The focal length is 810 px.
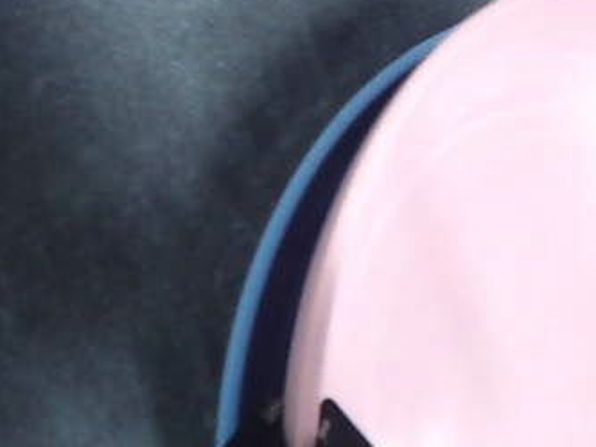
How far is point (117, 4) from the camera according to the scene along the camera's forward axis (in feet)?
0.569

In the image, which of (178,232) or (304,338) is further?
(178,232)

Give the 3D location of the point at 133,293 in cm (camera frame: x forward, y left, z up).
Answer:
(16.4, 3.3, -1.4)

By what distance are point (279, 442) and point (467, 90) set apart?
0.094m

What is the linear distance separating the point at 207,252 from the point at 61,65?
48mm

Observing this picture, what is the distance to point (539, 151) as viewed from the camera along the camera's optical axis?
7.48 inches

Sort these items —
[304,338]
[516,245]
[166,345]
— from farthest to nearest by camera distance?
[516,245], [166,345], [304,338]

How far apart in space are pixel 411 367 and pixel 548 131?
0.068 metres

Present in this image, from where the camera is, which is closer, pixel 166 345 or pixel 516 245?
pixel 166 345

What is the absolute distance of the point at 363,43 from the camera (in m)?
0.196

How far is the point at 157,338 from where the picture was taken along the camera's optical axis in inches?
6.48

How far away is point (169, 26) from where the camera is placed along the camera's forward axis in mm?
177

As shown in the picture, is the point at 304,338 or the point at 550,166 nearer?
the point at 304,338

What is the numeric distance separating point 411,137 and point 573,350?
0.067 meters

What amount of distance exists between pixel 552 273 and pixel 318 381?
0.321 feet

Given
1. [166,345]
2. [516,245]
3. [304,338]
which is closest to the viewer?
[304,338]

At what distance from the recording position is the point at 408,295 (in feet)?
0.537

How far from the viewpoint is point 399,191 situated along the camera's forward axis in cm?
16.4

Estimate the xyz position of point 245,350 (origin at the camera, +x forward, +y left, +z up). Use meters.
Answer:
(0.132, 0.009, -0.021)

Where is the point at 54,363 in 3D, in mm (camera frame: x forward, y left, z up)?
(156, 47, -27)

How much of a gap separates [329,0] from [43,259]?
3.55 inches

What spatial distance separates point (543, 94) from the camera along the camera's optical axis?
187 mm

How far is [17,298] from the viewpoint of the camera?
0.156m
